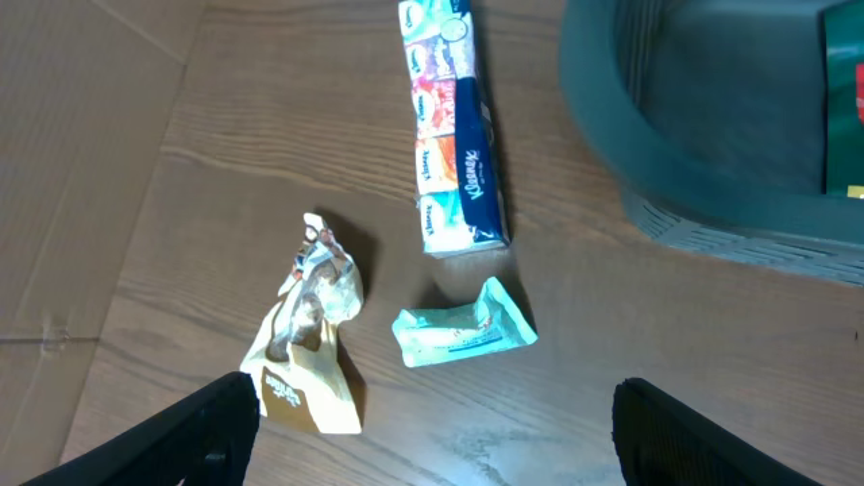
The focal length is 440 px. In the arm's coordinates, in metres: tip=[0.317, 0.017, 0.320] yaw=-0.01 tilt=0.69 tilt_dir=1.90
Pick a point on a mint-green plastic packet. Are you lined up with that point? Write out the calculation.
Mint-green plastic packet: at (475, 330)
Spot straight below the gripper: (527, 345)
Offset right in the image ≈ -0.040 m
Offset up in the image ≈ 0.014 m
Image right, in the arm's axes = (cos(yaw), sin(yaw)) = (cos(-0.01), sin(-0.01)) = (1.000, -0.010)
Image up, in the arm's axes = (-sin(yaw), cos(yaw)) = (0.010, 1.000)
Move = offset right × image right + offset up × image up = -0.040 × (1.000, -0.010) + 0.014 × (0.010, 1.000) = (-0.040, 0.014) m
Goal = tip + move = (0.317, 0.017) + (-0.040, 0.014) = (0.277, 0.031) m
Distance to move = √((-0.040)² + 0.014²) = 0.042 m
Lined up (within 0.02 m)? 0.042 ≥ 0.02, so no
